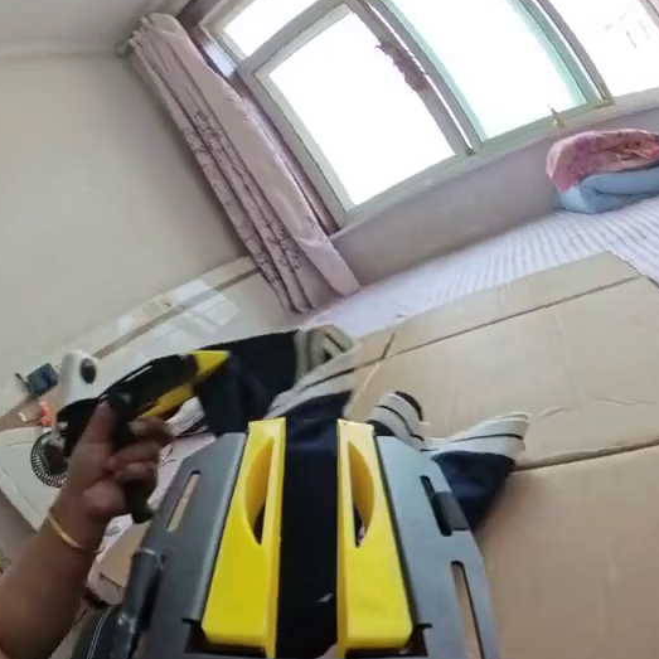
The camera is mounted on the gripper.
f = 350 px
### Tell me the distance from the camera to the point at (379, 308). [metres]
The camera is separated from the point at (379, 308) by 1.80 metres.

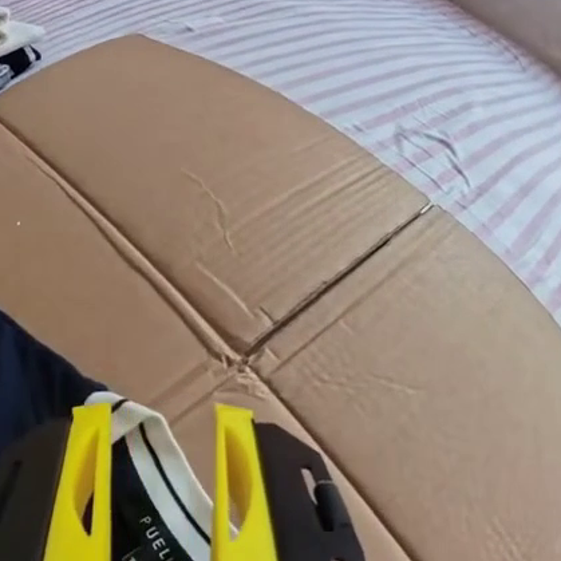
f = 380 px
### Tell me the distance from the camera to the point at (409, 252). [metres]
The camera is separated from the point at (409, 252) by 0.37 metres.

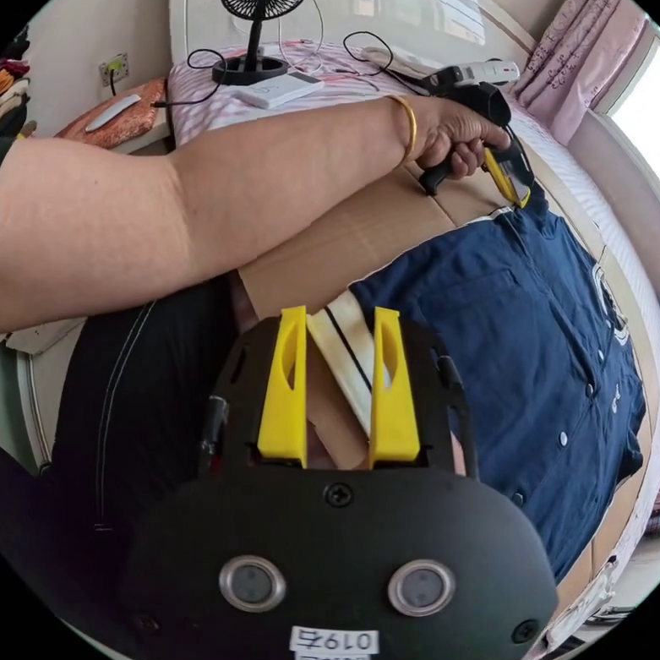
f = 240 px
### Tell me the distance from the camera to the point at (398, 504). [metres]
The camera is separated from the point at (398, 504) by 0.04 metres.

